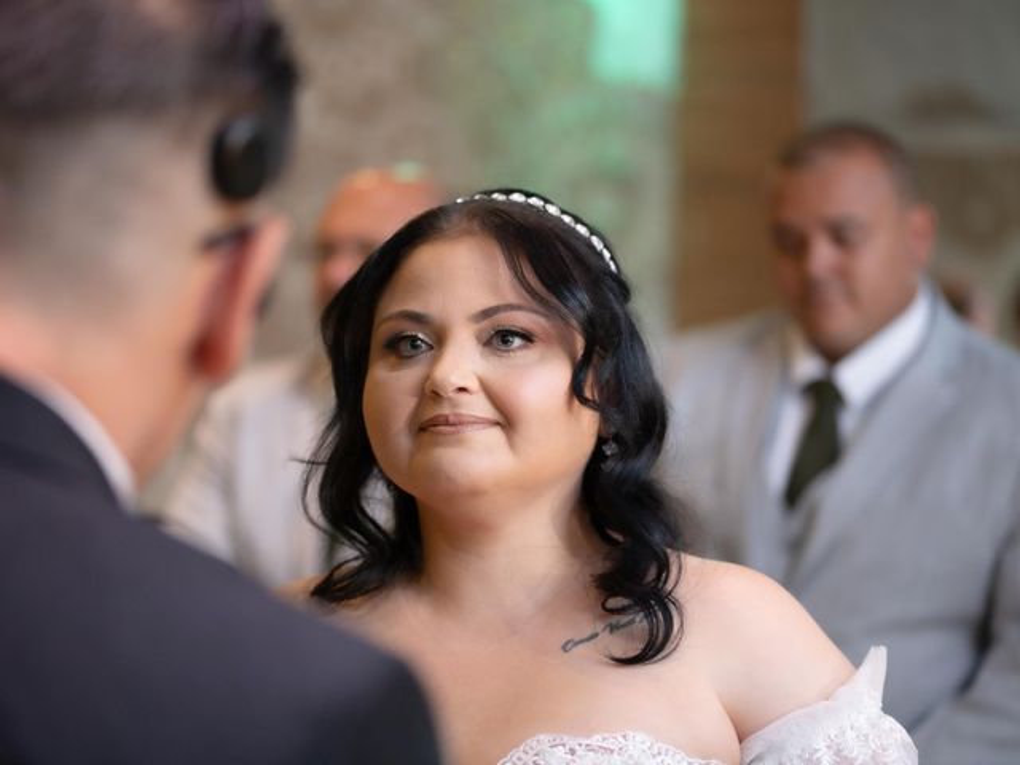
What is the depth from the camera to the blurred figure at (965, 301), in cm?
481.2
